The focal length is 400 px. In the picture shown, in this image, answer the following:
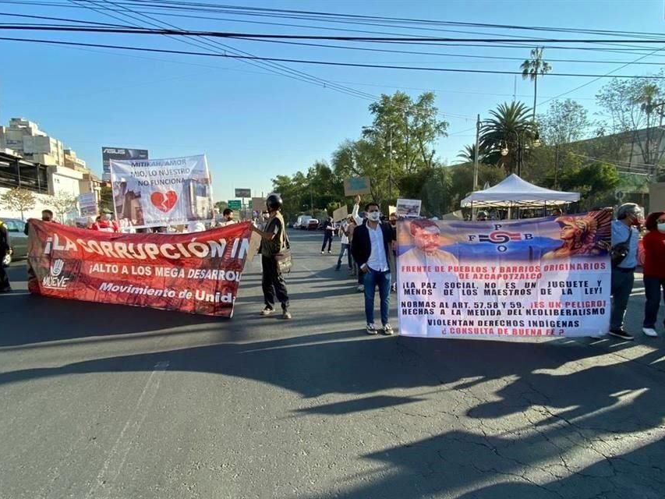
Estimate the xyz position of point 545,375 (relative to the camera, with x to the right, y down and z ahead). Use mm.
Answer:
(2301, 1358, 4270)

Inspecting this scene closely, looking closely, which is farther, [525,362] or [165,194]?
[165,194]

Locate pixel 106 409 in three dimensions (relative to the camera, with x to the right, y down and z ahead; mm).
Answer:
(-2001, 1421, 3653)

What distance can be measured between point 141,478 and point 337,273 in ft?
31.4

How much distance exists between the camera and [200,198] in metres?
8.54

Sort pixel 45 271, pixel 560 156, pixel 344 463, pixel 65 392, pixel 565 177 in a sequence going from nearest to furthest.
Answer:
1. pixel 344 463
2. pixel 65 392
3. pixel 45 271
4. pixel 565 177
5. pixel 560 156

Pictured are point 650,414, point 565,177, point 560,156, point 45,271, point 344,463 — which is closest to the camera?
point 344,463

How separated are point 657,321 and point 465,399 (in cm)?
462

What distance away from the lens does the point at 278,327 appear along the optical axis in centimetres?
620

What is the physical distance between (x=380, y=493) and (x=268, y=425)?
119cm

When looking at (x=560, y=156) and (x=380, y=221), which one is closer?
(x=380, y=221)

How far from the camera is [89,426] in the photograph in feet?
11.1

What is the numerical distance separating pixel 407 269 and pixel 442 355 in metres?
1.18

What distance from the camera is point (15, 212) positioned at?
3456cm

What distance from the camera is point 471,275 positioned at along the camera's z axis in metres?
5.20

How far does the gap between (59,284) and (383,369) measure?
714 cm

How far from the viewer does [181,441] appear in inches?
122

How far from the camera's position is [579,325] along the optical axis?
503 cm

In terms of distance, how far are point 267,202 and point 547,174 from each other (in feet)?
133

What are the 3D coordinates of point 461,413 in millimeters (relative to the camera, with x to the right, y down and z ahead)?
(1138, 1438, 3494)

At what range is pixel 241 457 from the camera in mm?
2891

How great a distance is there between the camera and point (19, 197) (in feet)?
105

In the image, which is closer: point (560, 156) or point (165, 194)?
point (165, 194)
